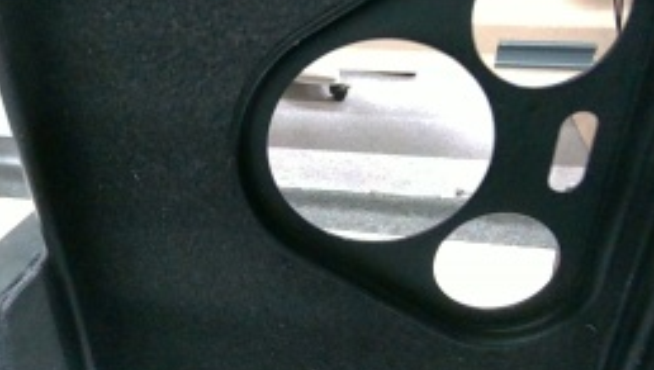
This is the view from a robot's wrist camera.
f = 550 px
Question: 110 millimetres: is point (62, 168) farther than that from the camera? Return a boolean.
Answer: False

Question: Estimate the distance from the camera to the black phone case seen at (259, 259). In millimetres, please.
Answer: 68 millimetres.

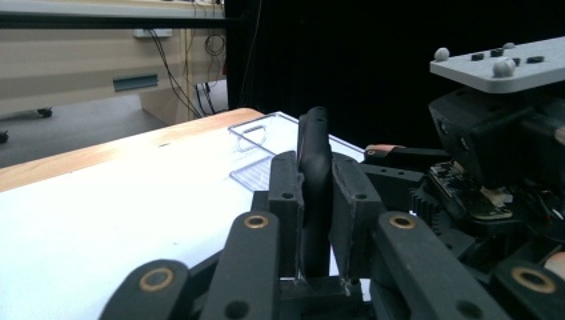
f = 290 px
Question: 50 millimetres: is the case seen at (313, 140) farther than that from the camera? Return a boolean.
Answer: True

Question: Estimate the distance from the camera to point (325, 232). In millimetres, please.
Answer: 94 millimetres.

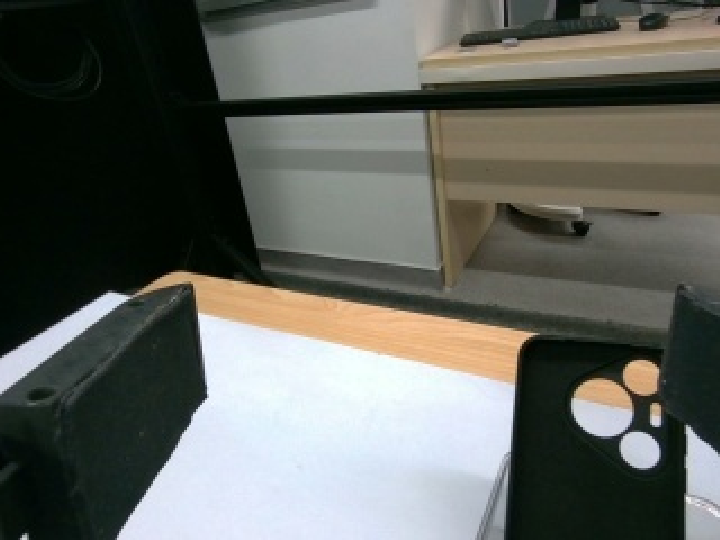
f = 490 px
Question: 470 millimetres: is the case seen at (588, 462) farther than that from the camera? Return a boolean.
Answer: False

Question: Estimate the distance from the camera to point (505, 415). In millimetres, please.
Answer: 368 millimetres.

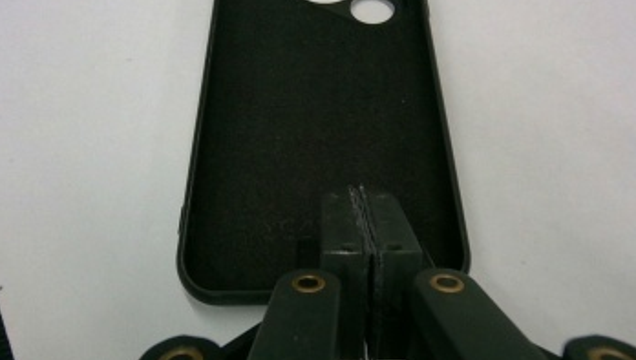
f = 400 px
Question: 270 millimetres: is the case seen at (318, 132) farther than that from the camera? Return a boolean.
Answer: False

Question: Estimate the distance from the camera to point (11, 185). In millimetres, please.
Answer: 126 millimetres.

